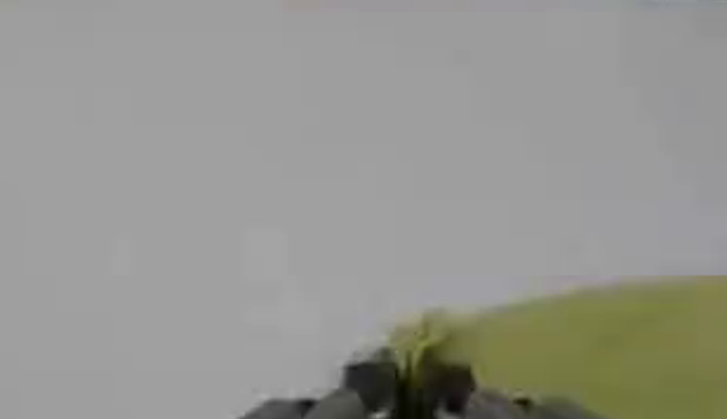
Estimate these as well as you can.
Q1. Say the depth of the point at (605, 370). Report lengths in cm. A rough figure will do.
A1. roughly 24cm

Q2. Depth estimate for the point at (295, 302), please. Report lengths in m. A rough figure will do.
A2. roughly 0.25m

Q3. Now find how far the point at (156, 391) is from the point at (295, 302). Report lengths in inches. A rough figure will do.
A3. roughly 2in

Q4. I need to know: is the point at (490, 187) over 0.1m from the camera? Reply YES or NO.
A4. YES

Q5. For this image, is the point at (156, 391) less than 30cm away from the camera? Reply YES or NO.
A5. YES

